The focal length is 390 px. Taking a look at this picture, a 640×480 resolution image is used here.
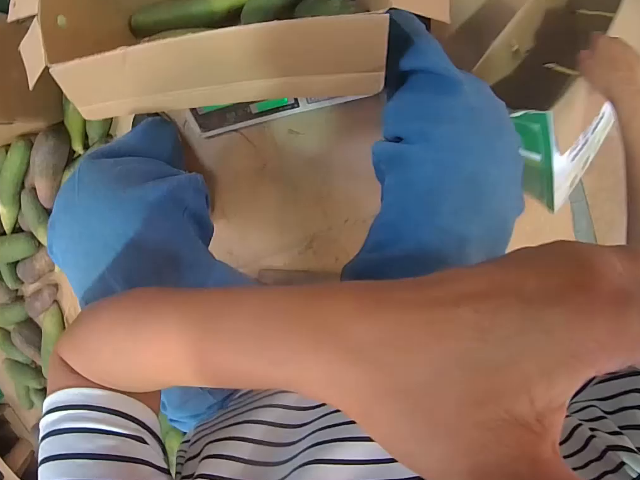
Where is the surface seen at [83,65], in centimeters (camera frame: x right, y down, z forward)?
(-23.4, -17.0, 30.4)

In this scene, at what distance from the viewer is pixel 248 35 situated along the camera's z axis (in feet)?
0.997

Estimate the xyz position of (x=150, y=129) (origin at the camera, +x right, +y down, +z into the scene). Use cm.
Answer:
(-21.4, -13.8, 44.4)

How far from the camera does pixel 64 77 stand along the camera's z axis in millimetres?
312

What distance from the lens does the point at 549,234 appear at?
2.432 ft

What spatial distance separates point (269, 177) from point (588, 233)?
2.381 feet

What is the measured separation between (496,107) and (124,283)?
1.047ft

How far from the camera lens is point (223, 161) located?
2.251 feet

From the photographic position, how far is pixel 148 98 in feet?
1.191

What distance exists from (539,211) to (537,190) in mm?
202

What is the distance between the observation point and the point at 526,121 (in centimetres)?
41.0

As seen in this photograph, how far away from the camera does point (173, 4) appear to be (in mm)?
466

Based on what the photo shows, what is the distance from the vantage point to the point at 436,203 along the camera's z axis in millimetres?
270

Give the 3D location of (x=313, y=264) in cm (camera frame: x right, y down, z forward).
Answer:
(-1.3, 4.6, 74.5)

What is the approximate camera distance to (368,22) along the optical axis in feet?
0.995

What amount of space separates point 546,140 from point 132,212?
47.6cm
